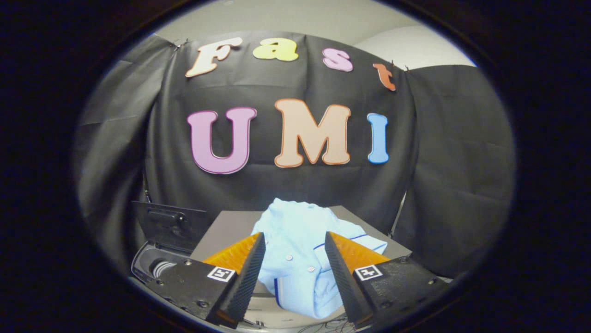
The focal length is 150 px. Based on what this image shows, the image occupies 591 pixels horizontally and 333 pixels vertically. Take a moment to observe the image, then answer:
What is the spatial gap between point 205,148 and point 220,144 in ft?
0.234

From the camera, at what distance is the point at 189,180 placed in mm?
536

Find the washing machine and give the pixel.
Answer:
(154,263)

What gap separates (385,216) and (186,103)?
1309 millimetres

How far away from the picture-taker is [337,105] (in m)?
0.585

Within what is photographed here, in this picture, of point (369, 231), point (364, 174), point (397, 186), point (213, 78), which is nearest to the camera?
point (369, 231)

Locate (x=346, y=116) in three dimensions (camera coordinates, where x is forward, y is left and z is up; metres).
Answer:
(0.603, -0.210, 0.285)

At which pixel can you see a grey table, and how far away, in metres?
[226, 226], 0.303 metres

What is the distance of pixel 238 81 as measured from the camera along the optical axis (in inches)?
18.85

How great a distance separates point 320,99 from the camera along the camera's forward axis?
0.566m

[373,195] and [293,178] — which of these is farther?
[373,195]

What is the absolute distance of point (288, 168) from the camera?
59.4cm

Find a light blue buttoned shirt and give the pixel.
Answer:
(299,245)

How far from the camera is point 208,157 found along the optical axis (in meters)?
0.531

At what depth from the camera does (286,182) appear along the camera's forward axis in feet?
1.990

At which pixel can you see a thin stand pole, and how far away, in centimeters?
(399,210), 96.4 centimeters

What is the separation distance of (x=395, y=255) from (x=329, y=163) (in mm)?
493

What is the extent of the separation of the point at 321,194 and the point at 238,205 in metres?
0.362

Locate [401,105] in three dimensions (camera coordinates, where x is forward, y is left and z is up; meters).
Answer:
(0.716, -0.664, 0.495)

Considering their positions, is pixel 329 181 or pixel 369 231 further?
pixel 329 181

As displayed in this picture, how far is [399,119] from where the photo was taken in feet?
2.350
